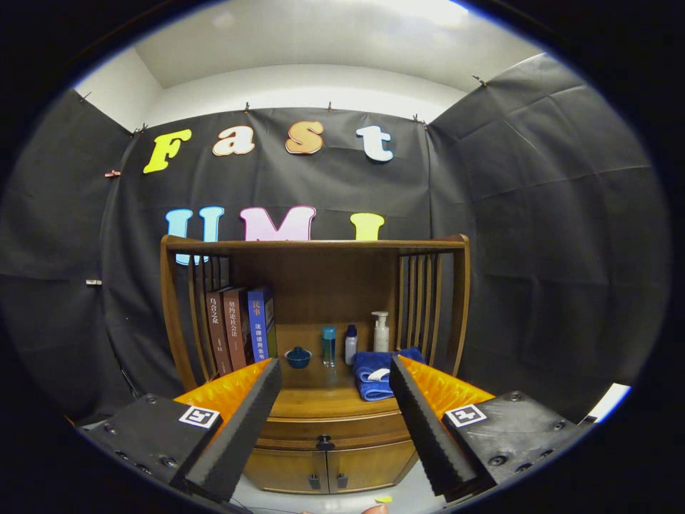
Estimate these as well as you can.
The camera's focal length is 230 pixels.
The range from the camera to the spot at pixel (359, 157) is 112 centimetres.
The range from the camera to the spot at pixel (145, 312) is 82 centimetres.
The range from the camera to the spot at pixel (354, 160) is 111 centimetres.
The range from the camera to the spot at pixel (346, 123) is 114 centimetres.
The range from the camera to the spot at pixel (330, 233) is 107 centimetres.
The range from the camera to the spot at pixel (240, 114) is 103 centimetres.
